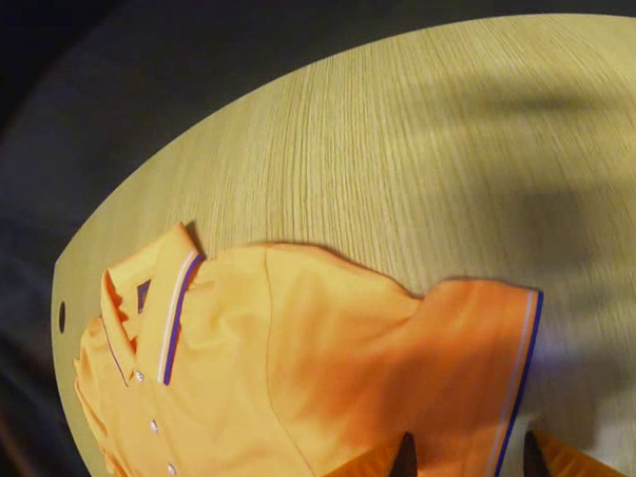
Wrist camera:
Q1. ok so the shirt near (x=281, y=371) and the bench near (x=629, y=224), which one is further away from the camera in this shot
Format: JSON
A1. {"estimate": "shirt"}

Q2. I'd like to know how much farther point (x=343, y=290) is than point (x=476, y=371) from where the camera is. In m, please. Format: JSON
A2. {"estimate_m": 0.048}

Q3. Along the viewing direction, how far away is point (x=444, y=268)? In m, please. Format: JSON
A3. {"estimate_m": 0.146}

